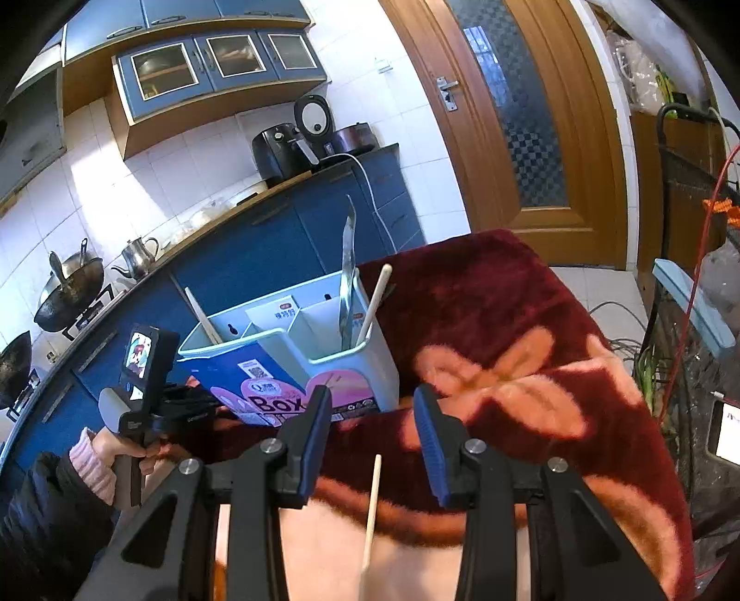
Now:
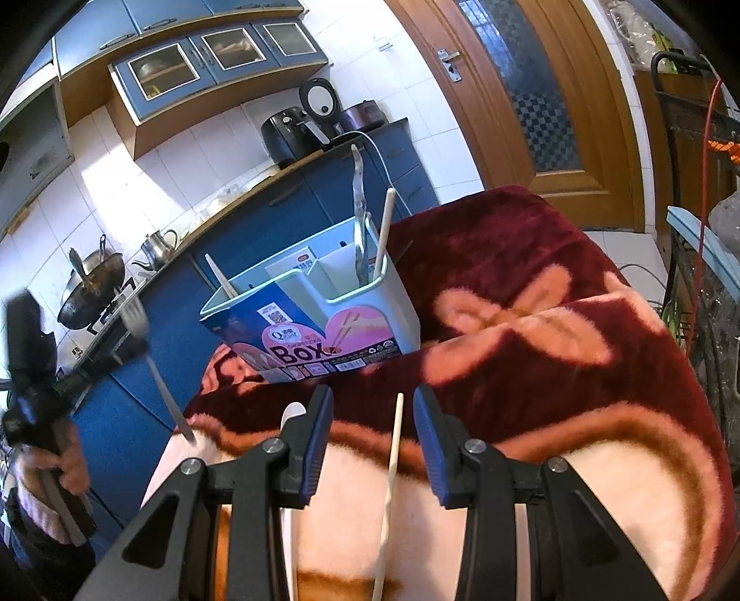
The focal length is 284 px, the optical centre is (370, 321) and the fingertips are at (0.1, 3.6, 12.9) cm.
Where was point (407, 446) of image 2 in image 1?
[384, 507]
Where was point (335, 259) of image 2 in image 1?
[318, 311]
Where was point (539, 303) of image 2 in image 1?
[520, 366]
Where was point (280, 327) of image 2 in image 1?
[260, 381]
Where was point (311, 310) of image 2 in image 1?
[292, 369]
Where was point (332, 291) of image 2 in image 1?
[315, 349]
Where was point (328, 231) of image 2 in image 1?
[314, 283]
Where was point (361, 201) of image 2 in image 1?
[350, 254]
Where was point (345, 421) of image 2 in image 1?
[323, 476]
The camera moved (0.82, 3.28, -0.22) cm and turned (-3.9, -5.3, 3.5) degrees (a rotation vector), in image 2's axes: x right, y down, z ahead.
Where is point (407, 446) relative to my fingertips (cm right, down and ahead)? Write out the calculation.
Same point in image 1: (384, 507)
Lens distortion: too large to triangulate
Depth by eye: about 17.3 cm
Right of the camera: about 2.4 cm
Down from the camera: about 8.2 cm
Offset = (right, down, depth) - fingertips = (2.4, 8.2, 17.3) - (0.1, 3.6, 12.9) = (2.3, 4.6, 4.4) cm
If I closed now, would that point be between the fingertips? no
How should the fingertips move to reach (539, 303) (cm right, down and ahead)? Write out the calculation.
Same point in image 1: (520, 366)
Lens distortion: too large to triangulate
Depth by eye: about 22.3 cm
Right of the camera: about 15.1 cm
Down from the camera: about -1.6 cm
Offset = (right, down, depth) - fingertips = (15.1, -1.6, 22.3) - (0.1, 3.6, 12.9) = (15.0, -5.2, 9.4) cm
If I closed now, would that point be between the fingertips? no
